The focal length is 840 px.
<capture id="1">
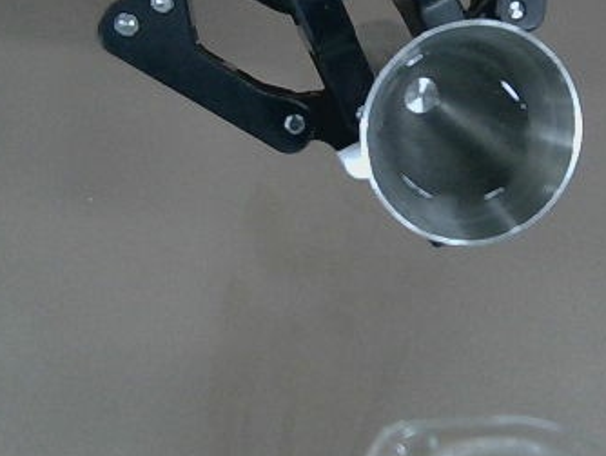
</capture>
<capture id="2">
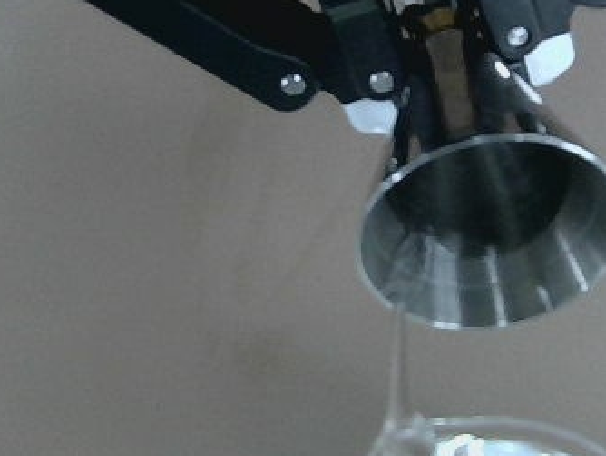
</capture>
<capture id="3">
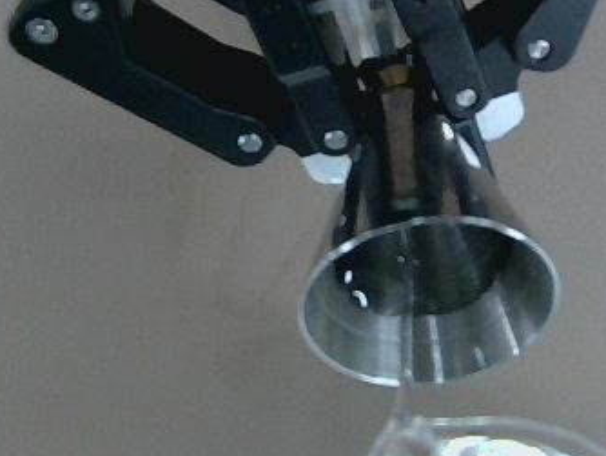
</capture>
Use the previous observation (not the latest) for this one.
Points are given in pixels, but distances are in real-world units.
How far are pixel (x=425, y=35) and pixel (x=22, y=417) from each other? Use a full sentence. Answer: In the real scene, pixel (x=425, y=35) and pixel (x=22, y=417) are separated by 37.1 centimeters, point to point.
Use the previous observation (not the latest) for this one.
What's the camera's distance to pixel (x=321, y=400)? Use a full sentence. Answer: The range from the camera to pixel (x=321, y=400) is 45.5 centimeters.
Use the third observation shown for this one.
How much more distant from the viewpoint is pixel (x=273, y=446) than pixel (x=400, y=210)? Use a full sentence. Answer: The difference in camera distance, pixel (x=273, y=446) minus pixel (x=400, y=210), is 34.1 centimeters.
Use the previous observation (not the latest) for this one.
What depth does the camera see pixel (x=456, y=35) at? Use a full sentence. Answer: From the lens, pixel (x=456, y=35) is about 17.9 centimeters away.
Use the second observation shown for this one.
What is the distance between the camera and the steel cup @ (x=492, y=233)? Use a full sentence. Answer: Looking through the camera, the steel cup @ (x=492, y=233) is about 16.3 centimeters away.
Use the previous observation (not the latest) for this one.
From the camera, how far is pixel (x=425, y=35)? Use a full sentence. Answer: By my estimate, pixel (x=425, y=35) is 18.4 centimeters from the camera.
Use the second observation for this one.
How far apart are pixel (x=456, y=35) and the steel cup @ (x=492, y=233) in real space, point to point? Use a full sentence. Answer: distance from pixel (x=456, y=35) to the steel cup @ (x=492, y=233) is roughly 4.6 centimeters
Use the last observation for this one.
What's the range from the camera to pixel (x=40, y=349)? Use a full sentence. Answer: The z-distance from the camera to pixel (x=40, y=349) is 46.2 centimeters.
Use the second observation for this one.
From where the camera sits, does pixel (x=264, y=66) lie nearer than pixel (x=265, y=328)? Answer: Yes
